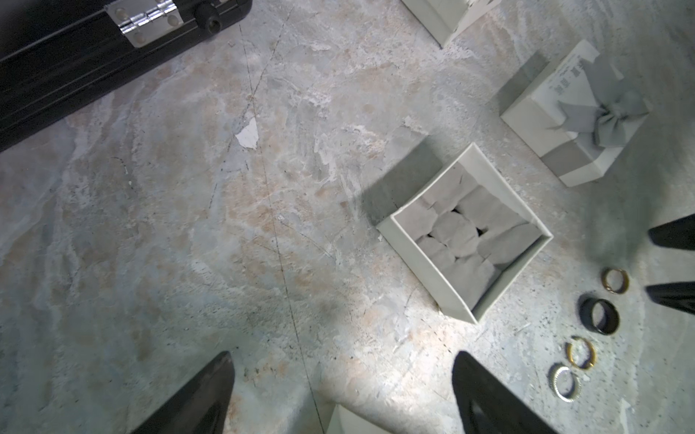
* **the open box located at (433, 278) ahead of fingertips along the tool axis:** 5.1 centimetres
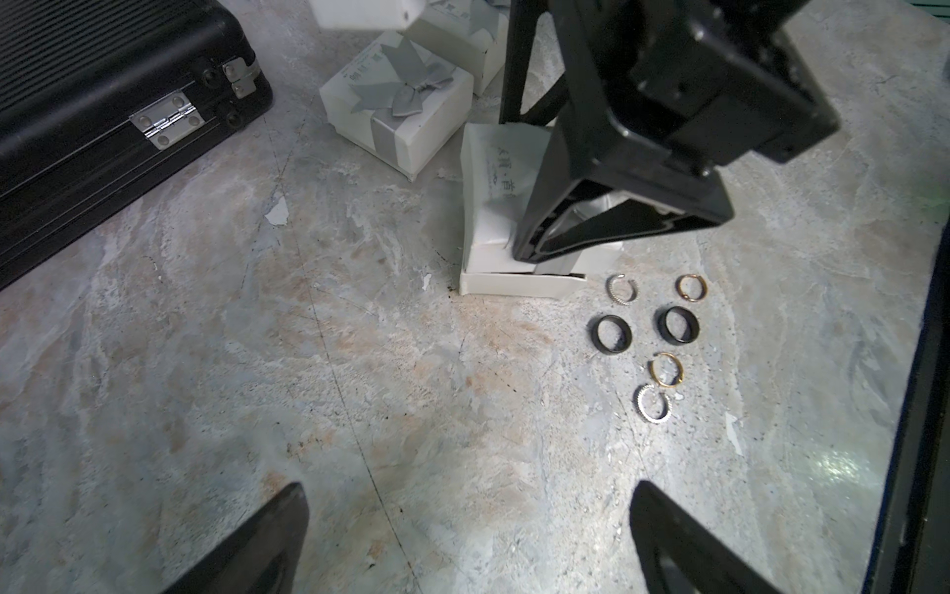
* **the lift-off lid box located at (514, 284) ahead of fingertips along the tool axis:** 11.7 centimetres
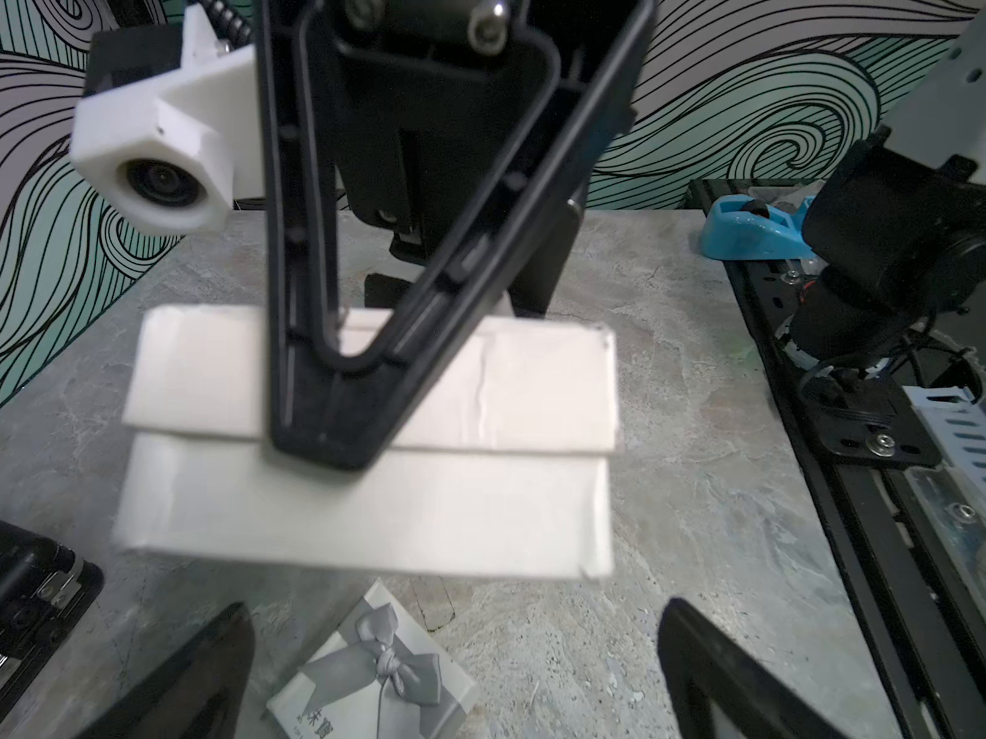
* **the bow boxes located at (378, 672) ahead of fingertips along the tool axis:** 5.7 centimetres
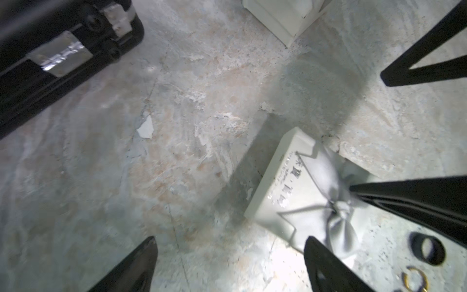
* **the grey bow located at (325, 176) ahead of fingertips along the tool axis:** 3.1 centimetres
